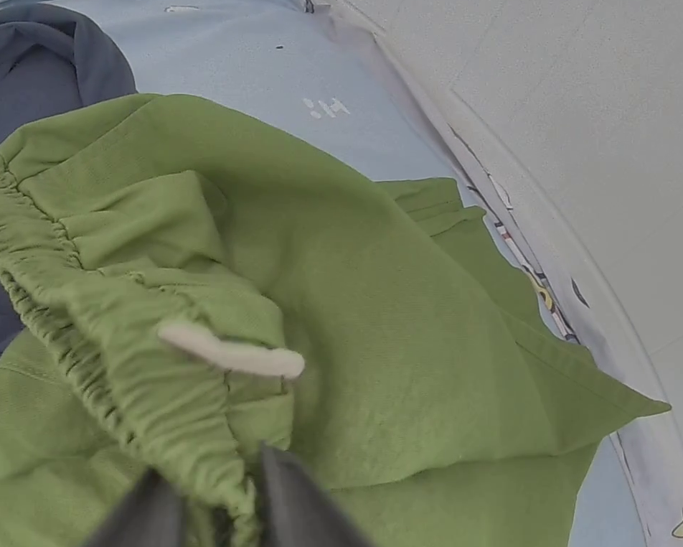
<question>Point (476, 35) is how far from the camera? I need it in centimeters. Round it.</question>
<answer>about 36 cm</answer>
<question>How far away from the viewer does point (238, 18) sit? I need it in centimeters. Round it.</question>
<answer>about 40 cm</answer>
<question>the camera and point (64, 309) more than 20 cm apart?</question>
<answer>no</answer>
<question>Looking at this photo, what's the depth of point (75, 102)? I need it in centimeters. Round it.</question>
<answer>about 17 cm</answer>
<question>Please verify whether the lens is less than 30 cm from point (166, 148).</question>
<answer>yes</answer>
